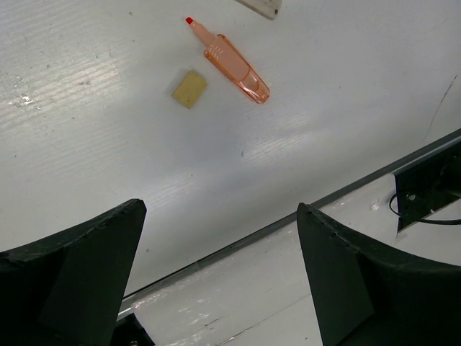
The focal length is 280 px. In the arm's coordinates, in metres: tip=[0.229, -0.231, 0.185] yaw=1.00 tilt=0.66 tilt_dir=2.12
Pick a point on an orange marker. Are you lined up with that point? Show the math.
Orange marker: at (220, 52)
Spot straight below the gripper: (173, 146)
Error right in the image ≈ 0.048 m
Error up in the image ≈ 0.095 m
Image right, in the arm's axes = (cos(yaw), sin(yaw)) = (cos(1.00), sin(1.00)) = (0.540, 0.841)
Image up, in the arm's axes = (-sin(yaw), cos(yaw)) = (-0.841, 0.540)
Move = error right · image right + error up · image up = 0.048 · (0.540, 0.841) + 0.095 · (-0.841, 0.540) = (-0.054, 0.092) m
Goal = tip + move = (0.229, -0.231) + (-0.054, 0.092) = (0.175, -0.139) m
Distance to move = √((-0.054)² + 0.092²) = 0.107 m
Lined up (within 0.02 m)? 0.107 ≥ 0.02, so no
